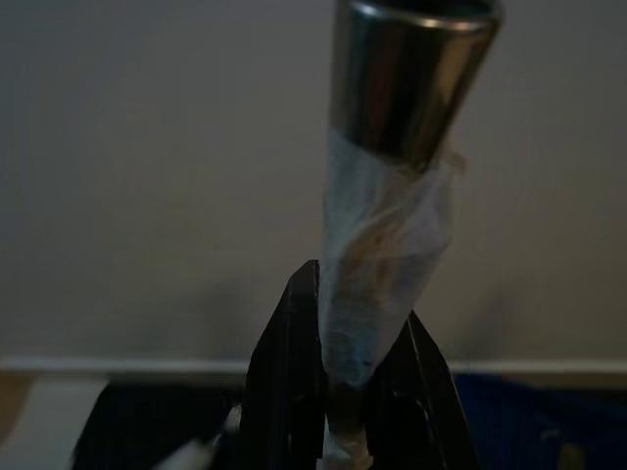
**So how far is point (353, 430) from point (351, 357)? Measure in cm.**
2

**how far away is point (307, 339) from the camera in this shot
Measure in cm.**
7

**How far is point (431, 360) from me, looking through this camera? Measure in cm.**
7

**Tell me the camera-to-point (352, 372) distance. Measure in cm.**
7

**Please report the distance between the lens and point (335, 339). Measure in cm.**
6

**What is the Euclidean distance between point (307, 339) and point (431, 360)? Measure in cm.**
2

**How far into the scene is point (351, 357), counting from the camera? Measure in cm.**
6

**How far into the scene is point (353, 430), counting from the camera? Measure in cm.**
8

